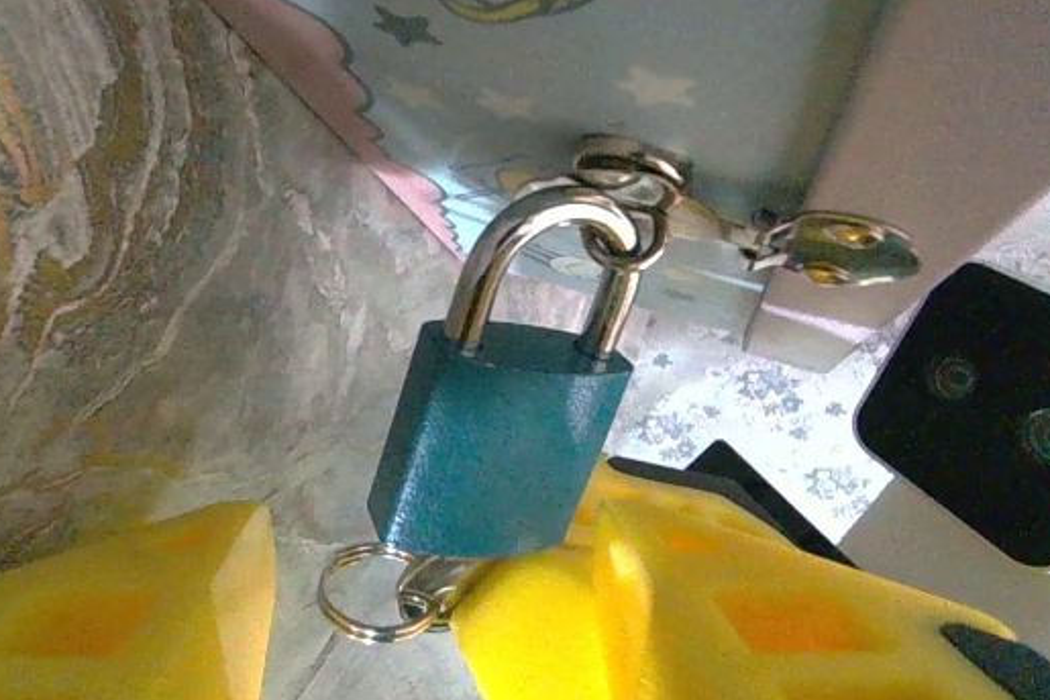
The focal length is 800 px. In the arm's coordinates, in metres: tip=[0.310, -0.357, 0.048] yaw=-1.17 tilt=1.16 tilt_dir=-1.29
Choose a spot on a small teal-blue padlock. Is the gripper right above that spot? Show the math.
Small teal-blue padlock: pixel (504, 415)
Spot straight below the gripper: (433, 545)
Error right in the image ~ 0.006 m
Error up in the image ~ 0.018 m
Image right, in the arm's axes = (cos(yaw), sin(yaw)) = (cos(-1.17), sin(-1.17)) = (0.390, -0.921)
Image up, in the arm's axes = (-sin(yaw), cos(yaw)) = (0.921, 0.390)
Move = error right * image right + error up * image up = 0.006 * (0.390, -0.921) + 0.018 * (0.921, 0.390) = (0.019, 0.001) m
New position = tip + move = (0.310, -0.357) + (0.019, 0.001) = (0.329, -0.356) m
Distance to move = sqrt(0.019**2 + 0.001**2) = 0.019 m
Lined up (within 0.02 m)? 0.019 < 0.02, so yes
